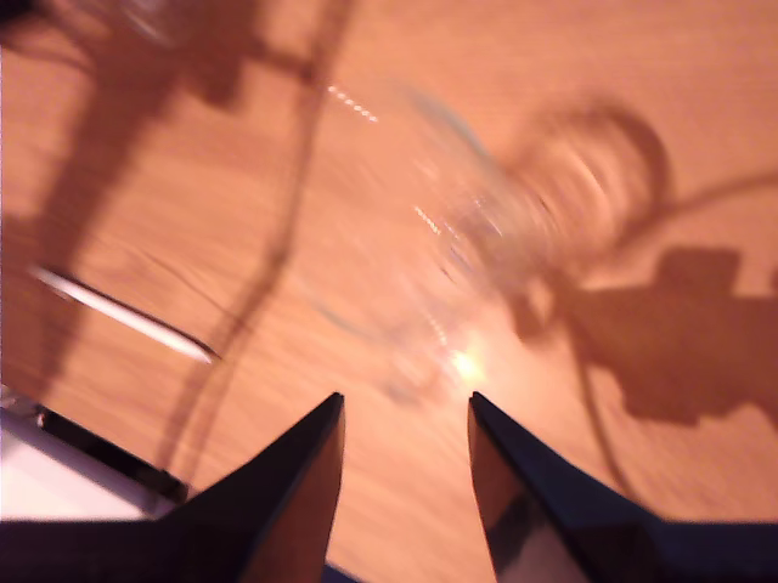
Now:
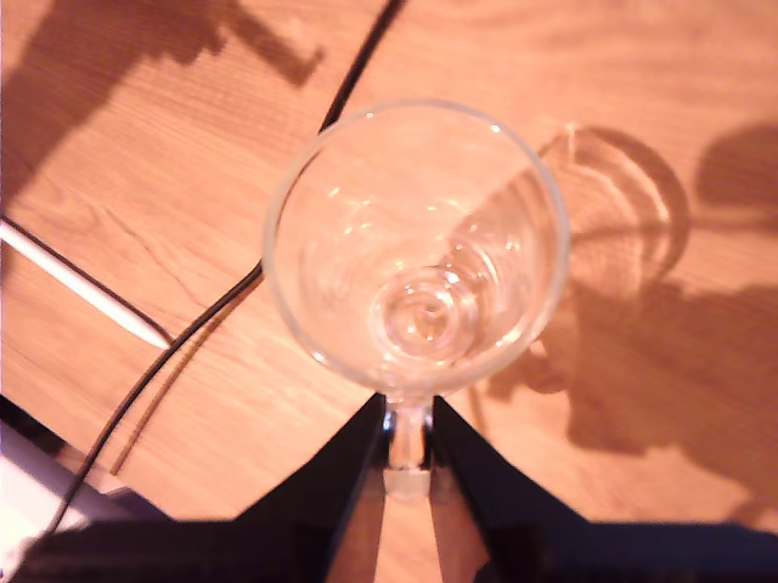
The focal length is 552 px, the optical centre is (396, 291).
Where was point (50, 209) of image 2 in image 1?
[102, 263]
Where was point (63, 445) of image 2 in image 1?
[145, 466]
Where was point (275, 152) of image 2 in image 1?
[269, 170]
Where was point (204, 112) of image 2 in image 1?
[207, 151]
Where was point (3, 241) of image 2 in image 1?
[69, 298]
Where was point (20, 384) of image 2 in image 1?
[101, 418]
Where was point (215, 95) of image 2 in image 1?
[213, 134]
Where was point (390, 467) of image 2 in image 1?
moved
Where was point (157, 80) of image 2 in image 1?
[166, 134]
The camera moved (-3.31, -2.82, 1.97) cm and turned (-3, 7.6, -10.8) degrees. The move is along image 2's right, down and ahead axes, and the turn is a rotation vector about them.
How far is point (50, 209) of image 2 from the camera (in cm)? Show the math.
Match in image 1: (102, 263)
Lens distortion: small
Corrected for the turn = (102, 263) rotated by (3, -7.6, 10.8) degrees = (13, 163)
Parallax in y = 163 − 209 = -46 px
Pixels from centre = 163 − 291 = -128 px
Depth = (focal length × move down − pixels from centre × move ahead) ÷ parallax = (552 × (-2.82) − (-128) × 1.97) ÷ (-46) = (-1556.64 − (-252.16)) ÷ (-46) = -1304.48 ÷ (-46) = 28.4 cm
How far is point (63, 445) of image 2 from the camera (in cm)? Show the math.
Match in image 1: (145, 466)
Lens distortion: small
Corrected for the turn = (145, 466) rotated by (3, -7.6, 10.8) degrees = (26, 387)
Parallax in y = 387 − 445 = -58 px
Pixels from centre = 387 − 291 = 96 px
Depth = (focal length × move down − pixels from centre × move ahead) ÷ parallax = (552 × (-2.82) − 96 × 1.97) ÷ (-58) = (-1556.64 − 189.12) ÷ (-58) = -1745.76 ÷ (-58) = 30.1 cm
